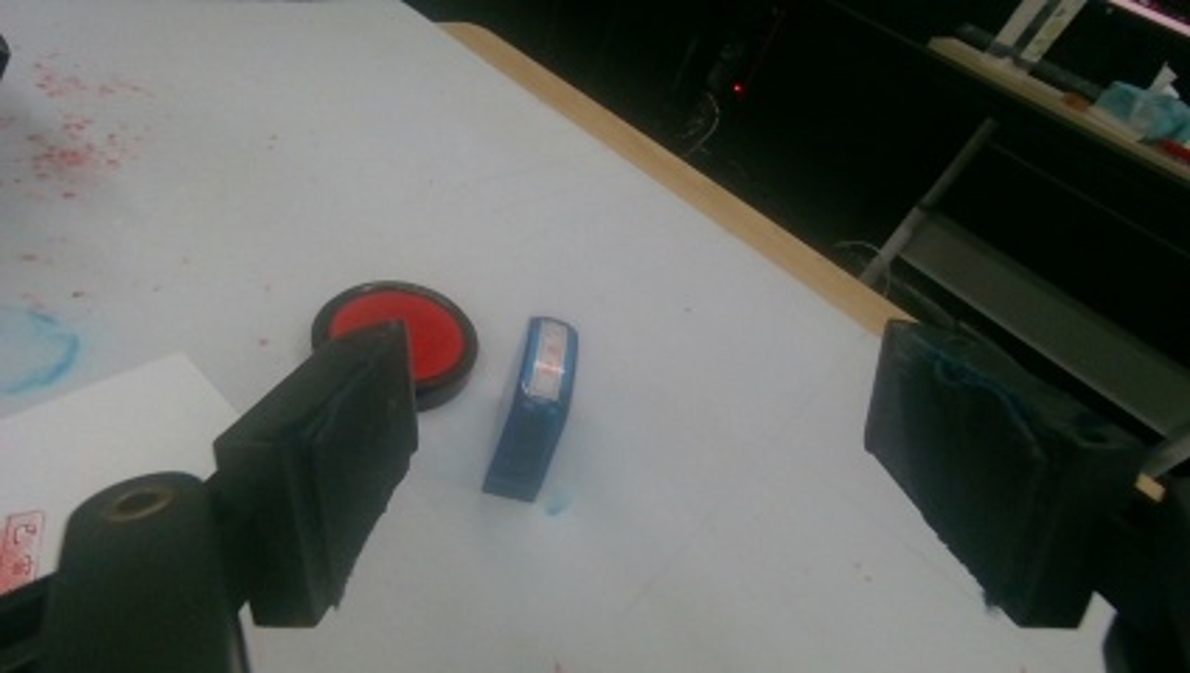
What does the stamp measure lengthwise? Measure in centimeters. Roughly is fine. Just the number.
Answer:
7
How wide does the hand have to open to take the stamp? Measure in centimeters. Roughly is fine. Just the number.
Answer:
2
